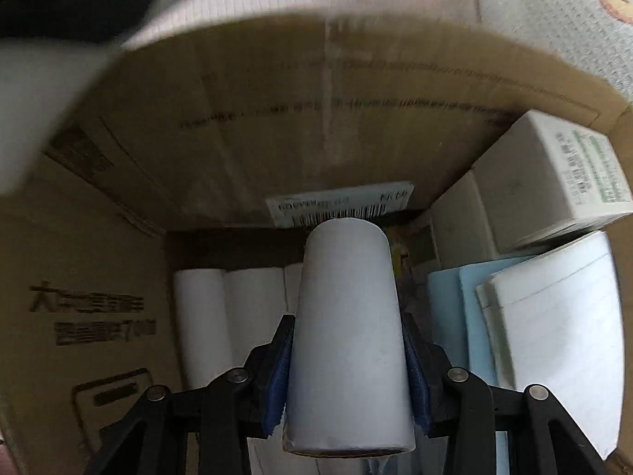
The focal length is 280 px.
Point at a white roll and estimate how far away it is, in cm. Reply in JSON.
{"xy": [348, 406], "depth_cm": 7.0}
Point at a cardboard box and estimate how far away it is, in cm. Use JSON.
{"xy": [561, 155], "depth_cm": 9.4}
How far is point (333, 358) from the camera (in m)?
0.082
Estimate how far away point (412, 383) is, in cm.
7.9
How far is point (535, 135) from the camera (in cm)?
10.0
